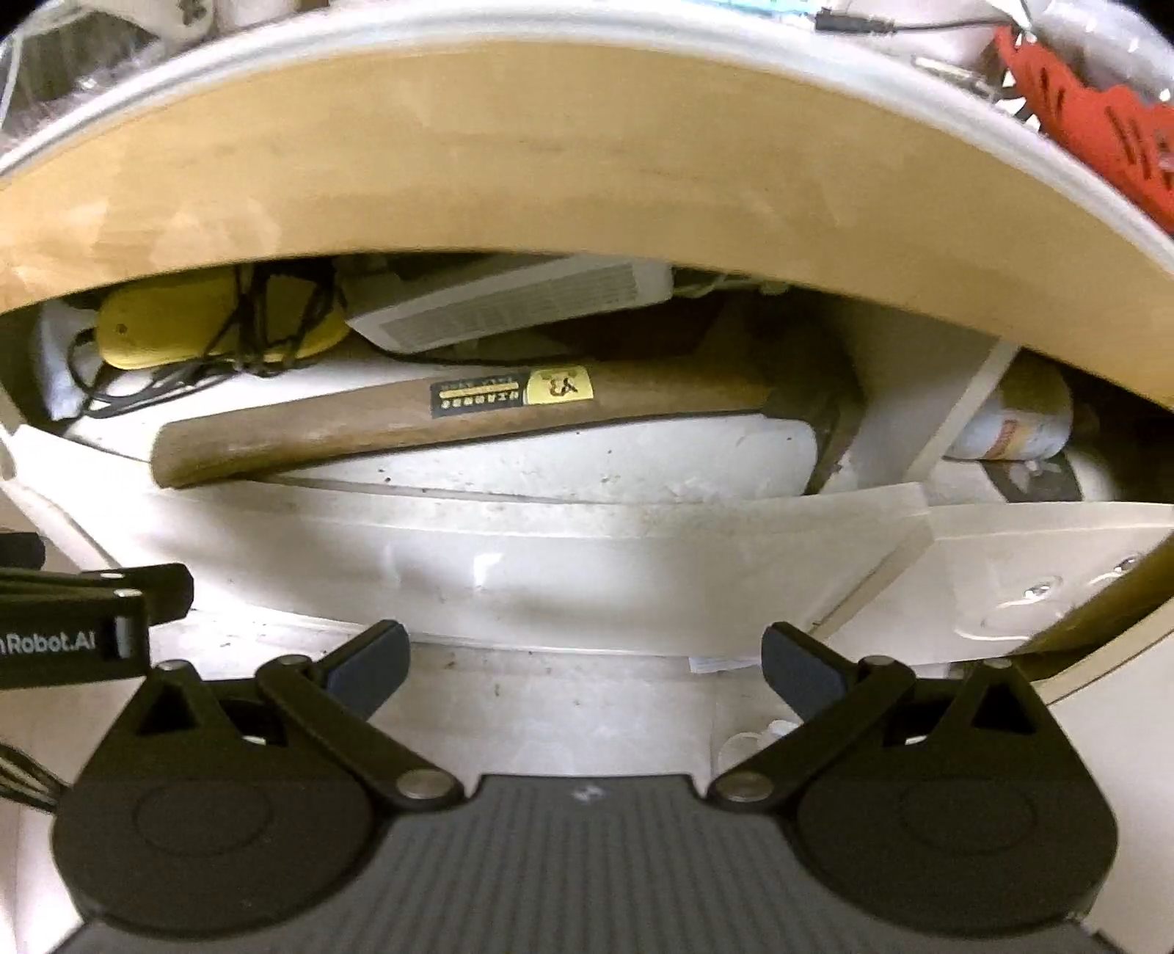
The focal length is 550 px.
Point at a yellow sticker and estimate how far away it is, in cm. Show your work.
Position in the image: (560, 386)
Opposite edges: (525, 388), (591, 381)
Size in pixels = √((591 − 525)² + (388 − 381)²) = 66 px
True size ≈ 2.6 cm
Distance = focal length × true size / size in pixels = 550 × 2.6 / 66 = 21.7 cm
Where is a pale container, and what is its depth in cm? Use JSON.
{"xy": [1021, 426], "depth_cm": 20.3}
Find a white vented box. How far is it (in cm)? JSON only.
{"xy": [505, 301], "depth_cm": 21.5}
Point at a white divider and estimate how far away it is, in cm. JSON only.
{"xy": [962, 412], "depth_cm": 15.9}
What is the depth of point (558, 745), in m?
0.33
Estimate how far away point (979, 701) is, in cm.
6.3
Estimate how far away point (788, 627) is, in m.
0.12
